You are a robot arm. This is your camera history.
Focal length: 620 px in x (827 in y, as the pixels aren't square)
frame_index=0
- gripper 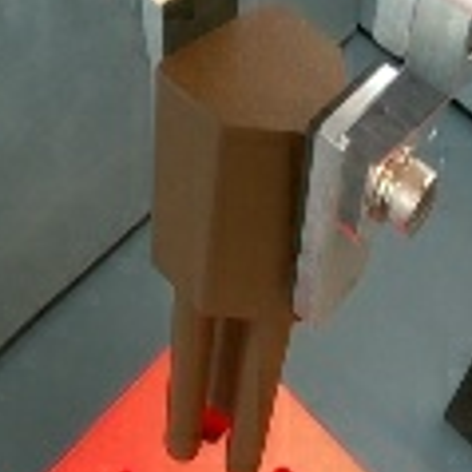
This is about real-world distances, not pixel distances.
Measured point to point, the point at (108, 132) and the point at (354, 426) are ten inches apart.
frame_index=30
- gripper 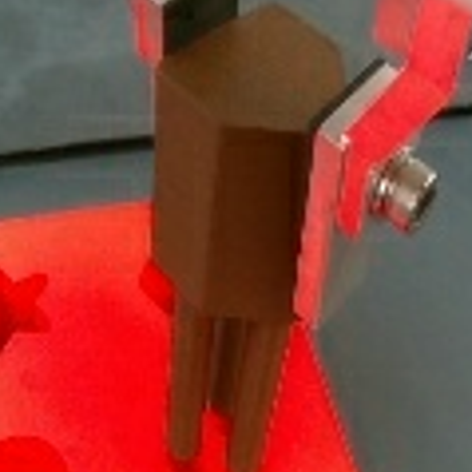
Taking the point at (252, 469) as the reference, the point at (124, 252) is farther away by three inches.
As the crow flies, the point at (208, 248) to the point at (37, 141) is eleven inches.
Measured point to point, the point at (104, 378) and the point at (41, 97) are eight inches apart.
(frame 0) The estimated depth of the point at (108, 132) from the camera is nineteen inches.
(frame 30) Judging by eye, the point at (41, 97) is fifteen inches from the camera.
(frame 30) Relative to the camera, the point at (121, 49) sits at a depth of fifteen inches.
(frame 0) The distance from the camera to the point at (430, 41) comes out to four inches.
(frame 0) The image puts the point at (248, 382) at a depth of seven inches.
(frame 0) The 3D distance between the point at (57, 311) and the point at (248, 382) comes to twelve inches.
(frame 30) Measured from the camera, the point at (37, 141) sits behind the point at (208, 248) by nine inches.
